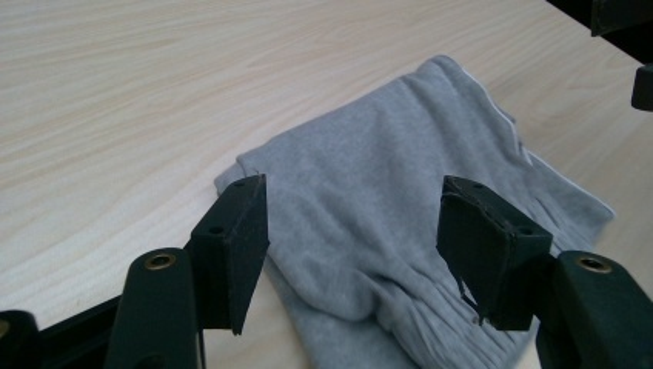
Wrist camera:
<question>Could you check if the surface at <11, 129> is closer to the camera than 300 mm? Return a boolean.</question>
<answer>True</answer>
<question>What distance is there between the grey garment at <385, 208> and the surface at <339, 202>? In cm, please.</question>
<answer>2.8 cm.</answer>
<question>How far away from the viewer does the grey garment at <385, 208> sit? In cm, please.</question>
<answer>20.5 cm.</answer>
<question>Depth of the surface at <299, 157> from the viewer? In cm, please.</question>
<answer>21.6 cm.</answer>
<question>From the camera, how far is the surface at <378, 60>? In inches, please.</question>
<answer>12.3 in.</answer>
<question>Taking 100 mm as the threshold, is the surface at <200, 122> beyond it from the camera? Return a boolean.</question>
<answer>True</answer>
